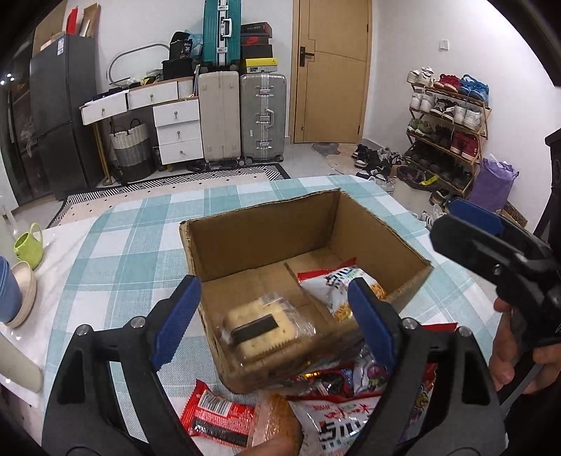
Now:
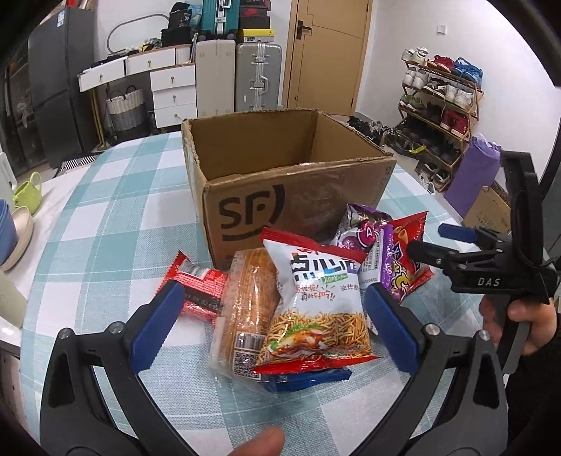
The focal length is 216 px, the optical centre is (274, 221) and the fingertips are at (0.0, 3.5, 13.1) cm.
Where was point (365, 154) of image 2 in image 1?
[401, 262]
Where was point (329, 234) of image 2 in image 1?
[352, 351]
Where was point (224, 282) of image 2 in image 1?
[249, 419]
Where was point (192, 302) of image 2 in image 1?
[219, 438]
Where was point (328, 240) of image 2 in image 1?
[350, 359]
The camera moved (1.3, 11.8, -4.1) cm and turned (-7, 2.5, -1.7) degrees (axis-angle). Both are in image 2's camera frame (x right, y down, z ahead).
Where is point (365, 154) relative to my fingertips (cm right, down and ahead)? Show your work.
In image 1: (401, 262)
Lens distortion: too large to triangulate
Estimated depth ≈ 28.2 cm
Right of the camera ≈ 13.2 cm
Down from the camera ≈ -9.7 cm
From the fingertips = (right, down, depth) - fingertips = (13.2, -9.7, 28.2) - (0.0, 3.5, 13.1) = (13.2, -13.2, 15.1) cm
Between the fingers? no
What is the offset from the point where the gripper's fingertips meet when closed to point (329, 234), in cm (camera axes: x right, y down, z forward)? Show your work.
In image 1: (352, 351)
Lens distortion: too large to triangulate
Estimated depth ≈ 27.5 cm
Right of the camera ≈ 7.2 cm
Down from the camera ≈ 1.6 cm
From the fingertips = (right, down, depth) - fingertips = (7.2, 1.6, 27.5) - (0.0, 3.5, 13.1) = (7.2, -1.9, 14.4) cm
Between the fingers? no
